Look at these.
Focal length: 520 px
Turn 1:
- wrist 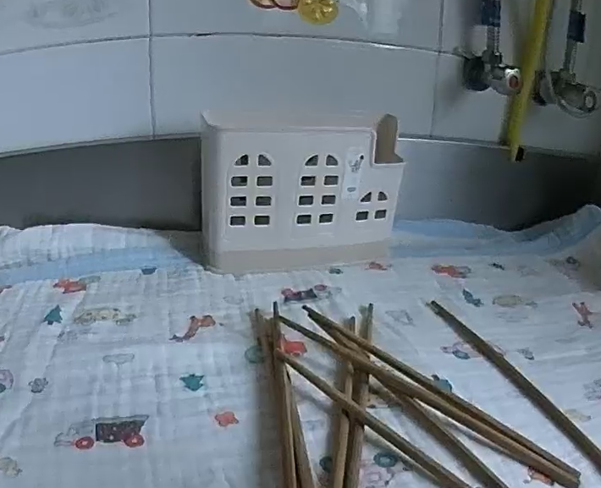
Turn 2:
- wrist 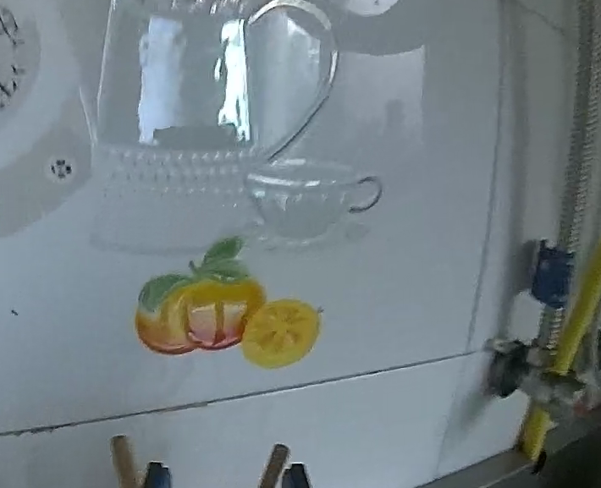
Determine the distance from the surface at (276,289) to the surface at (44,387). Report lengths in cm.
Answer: 12.1 centimetres
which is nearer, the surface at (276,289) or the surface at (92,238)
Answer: The surface at (92,238)
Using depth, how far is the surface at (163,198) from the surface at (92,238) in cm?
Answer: 3.4 centimetres
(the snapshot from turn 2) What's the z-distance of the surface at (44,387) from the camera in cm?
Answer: 20.3 centimetres
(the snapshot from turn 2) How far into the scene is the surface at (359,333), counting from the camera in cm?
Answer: 29.4 centimetres
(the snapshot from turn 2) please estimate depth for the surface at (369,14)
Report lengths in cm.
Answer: 25.6 centimetres
